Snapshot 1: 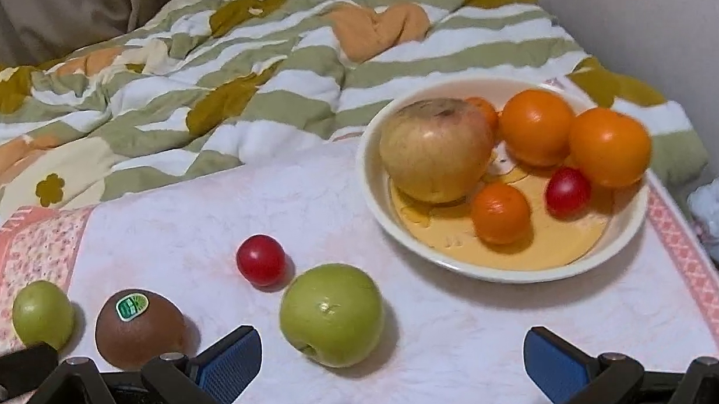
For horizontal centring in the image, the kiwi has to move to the right.
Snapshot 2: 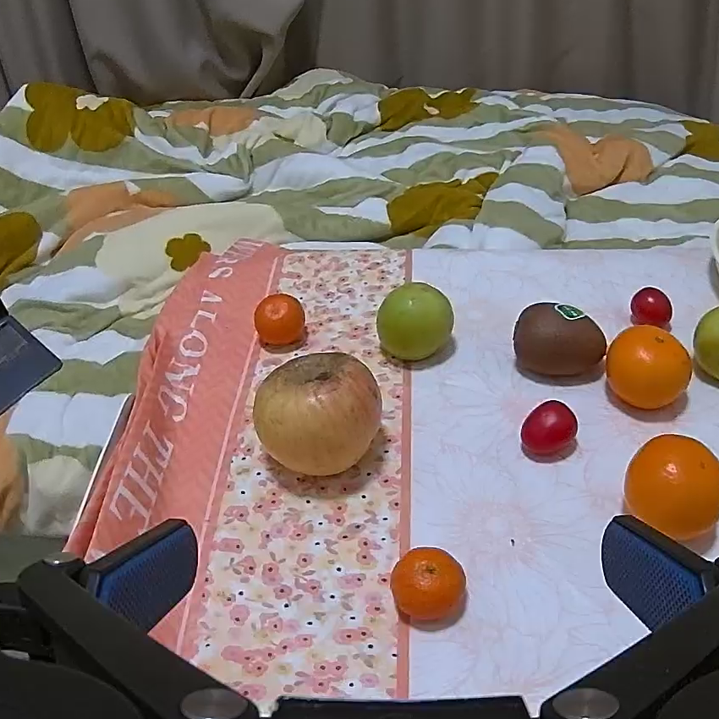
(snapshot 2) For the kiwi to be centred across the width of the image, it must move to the left.
